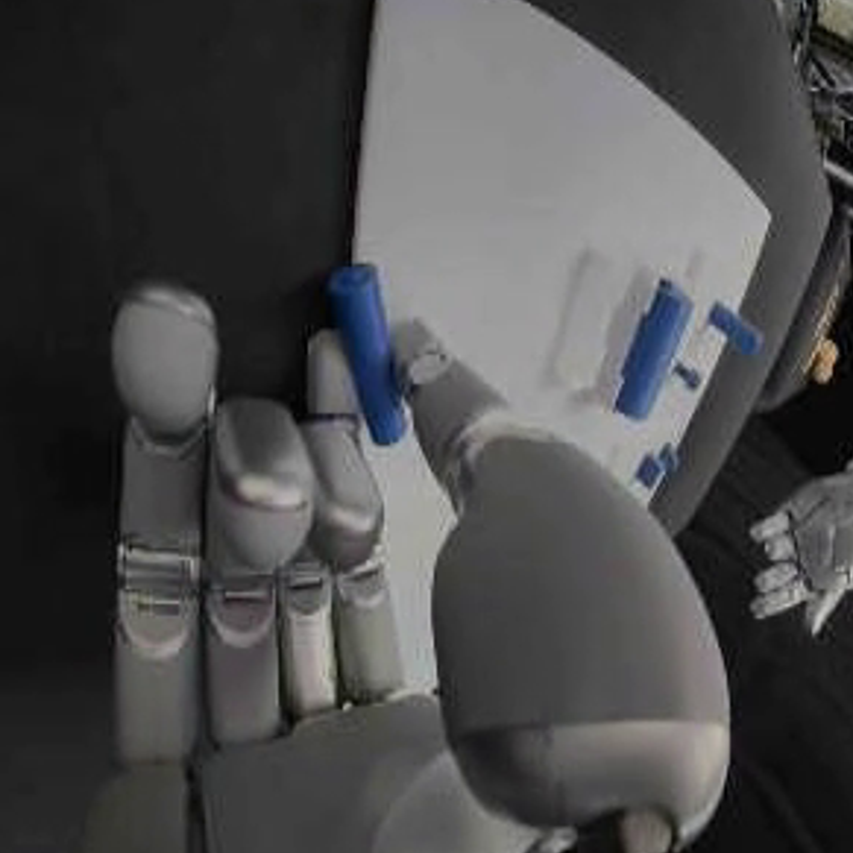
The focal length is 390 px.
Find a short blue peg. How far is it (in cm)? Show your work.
Position in the image: (364, 350)
Edges: (348, 265), (386, 445)
Span in pixels = sqrt((386 - 348)**2 + (445 - 265)**2) = 184 px
Actual span ~ 5.8 cm
Depth = focal length * actual span / span in pixels = 390 * 5.8 / 184 = 12.3 cm
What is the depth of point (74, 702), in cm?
15.3
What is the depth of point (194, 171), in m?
0.08
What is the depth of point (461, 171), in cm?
11.2
